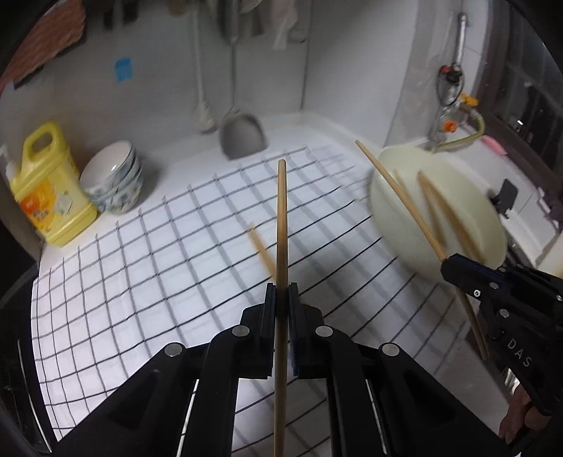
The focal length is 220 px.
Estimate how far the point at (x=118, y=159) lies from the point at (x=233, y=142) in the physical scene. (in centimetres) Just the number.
22.1

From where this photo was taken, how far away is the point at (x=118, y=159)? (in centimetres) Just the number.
26.9

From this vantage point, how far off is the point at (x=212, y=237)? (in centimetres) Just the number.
29.3

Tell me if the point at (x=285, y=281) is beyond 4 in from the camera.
yes

